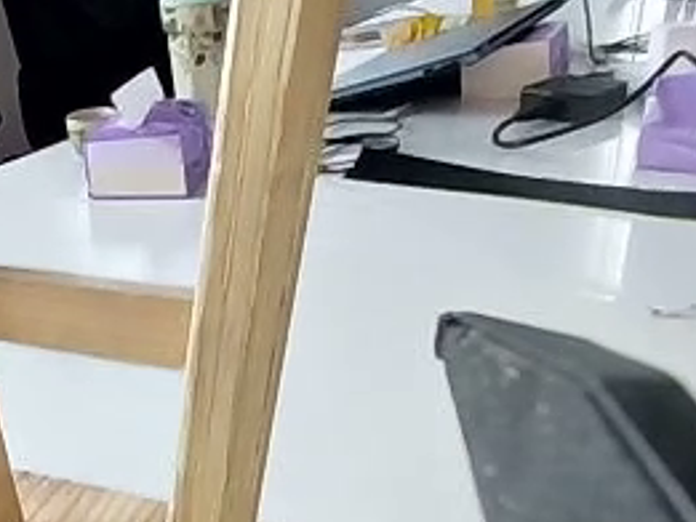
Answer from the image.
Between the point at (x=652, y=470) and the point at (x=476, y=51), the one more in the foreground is the point at (x=652, y=470).
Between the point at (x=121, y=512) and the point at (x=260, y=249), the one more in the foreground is the point at (x=260, y=249).
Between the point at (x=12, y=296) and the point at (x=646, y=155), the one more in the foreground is the point at (x=12, y=296).
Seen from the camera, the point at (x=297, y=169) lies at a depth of 177mm.
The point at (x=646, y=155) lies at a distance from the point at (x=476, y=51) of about 209mm.
